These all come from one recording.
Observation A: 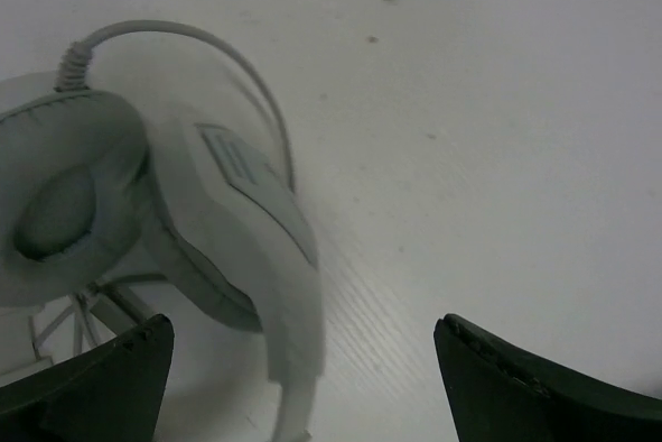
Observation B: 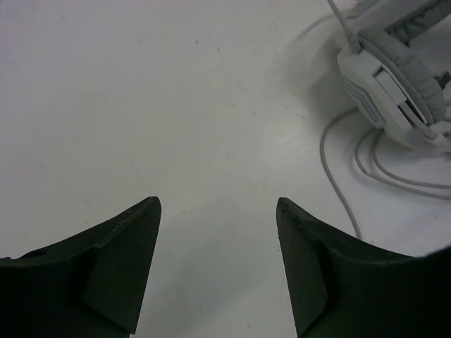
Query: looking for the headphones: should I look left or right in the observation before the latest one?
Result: left
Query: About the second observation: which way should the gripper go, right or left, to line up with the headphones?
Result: right
